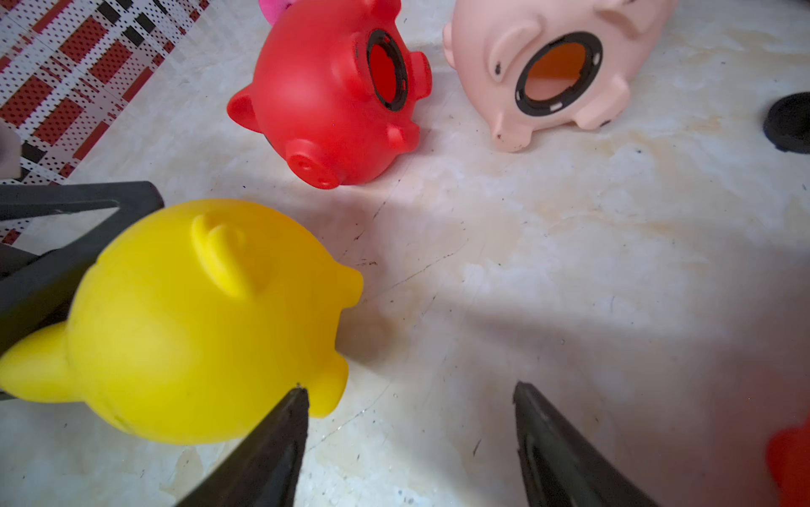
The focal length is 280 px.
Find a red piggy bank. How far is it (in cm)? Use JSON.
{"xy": [338, 85], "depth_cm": 15.9}
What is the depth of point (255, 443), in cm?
7.2
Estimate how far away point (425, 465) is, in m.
0.15
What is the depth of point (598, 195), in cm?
17.7
